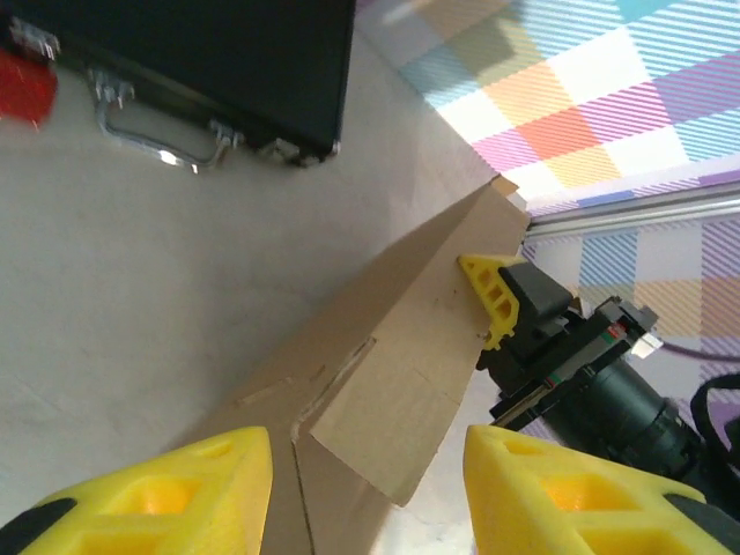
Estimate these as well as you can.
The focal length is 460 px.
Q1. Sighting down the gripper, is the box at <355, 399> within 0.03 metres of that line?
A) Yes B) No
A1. B

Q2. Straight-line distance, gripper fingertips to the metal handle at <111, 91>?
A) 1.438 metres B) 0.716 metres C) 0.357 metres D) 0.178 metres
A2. C

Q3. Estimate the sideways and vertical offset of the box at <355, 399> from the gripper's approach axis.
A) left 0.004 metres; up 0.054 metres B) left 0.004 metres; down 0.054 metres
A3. B

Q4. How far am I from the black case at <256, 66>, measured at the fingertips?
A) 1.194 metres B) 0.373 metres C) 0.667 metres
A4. B

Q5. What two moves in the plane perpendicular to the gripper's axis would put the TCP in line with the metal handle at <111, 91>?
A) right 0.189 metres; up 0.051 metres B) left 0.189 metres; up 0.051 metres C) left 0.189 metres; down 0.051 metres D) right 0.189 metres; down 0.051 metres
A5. B

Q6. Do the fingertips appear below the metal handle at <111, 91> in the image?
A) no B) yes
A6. B

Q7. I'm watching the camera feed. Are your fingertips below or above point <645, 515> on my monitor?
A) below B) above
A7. B

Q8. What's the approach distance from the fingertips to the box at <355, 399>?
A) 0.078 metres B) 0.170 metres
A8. A

